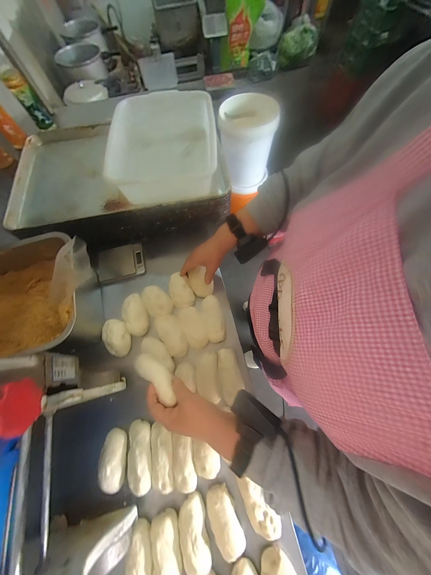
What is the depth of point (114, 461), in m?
0.375
